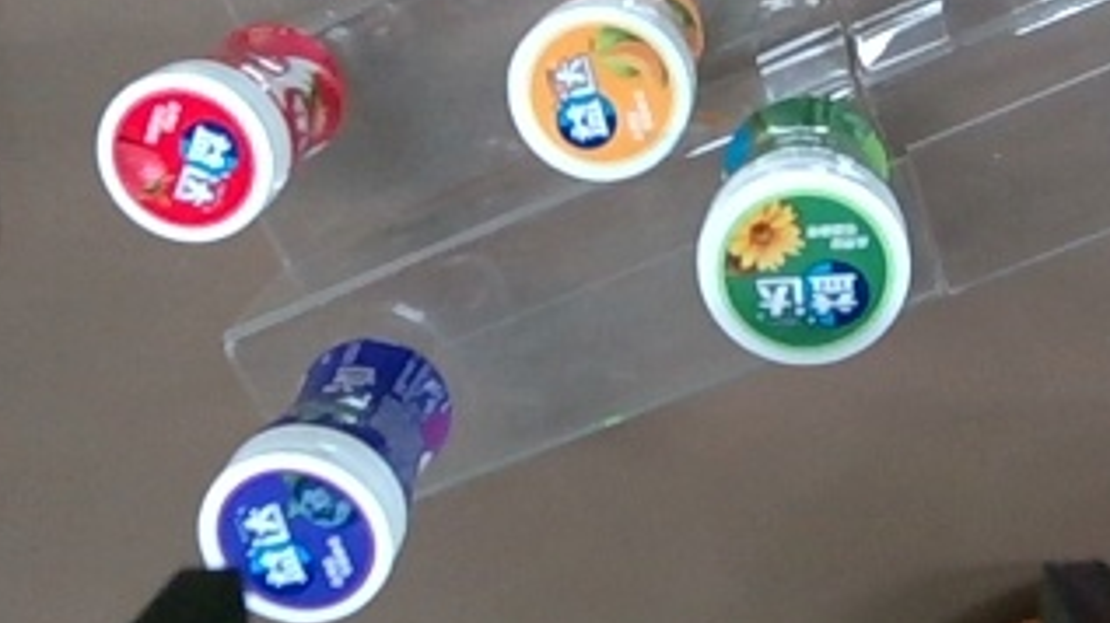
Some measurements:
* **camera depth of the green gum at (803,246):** 14 in.
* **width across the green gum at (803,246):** 2 in.
